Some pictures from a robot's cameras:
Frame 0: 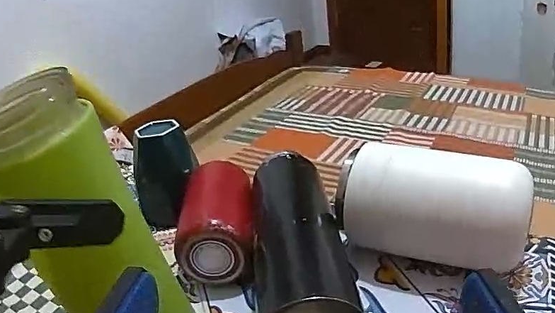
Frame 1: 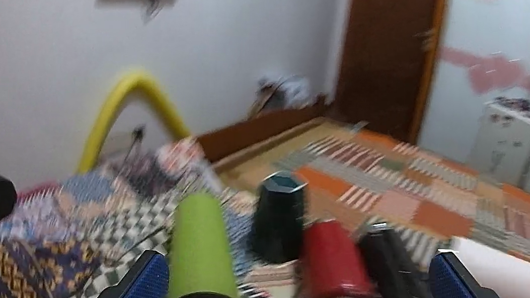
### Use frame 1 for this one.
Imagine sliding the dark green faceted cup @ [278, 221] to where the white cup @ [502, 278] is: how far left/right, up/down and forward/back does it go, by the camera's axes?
Right: 226 millimetres, down: 51 millimetres, back: 95 millimetres

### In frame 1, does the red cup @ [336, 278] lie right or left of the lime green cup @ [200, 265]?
Right

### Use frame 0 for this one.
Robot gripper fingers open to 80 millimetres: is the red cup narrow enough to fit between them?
Yes

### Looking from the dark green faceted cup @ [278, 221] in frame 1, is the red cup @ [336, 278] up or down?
Down

